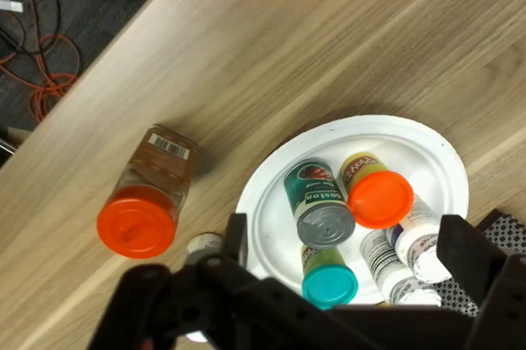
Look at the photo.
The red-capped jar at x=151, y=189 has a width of 0.04 metres.
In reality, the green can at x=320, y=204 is 0.04 metres wide.
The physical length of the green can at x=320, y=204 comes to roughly 0.07 metres.
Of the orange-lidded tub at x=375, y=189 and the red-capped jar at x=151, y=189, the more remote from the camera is the orange-lidded tub.
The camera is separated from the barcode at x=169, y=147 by 0.27 metres.
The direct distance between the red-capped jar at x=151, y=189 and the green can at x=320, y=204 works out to 0.12 metres.
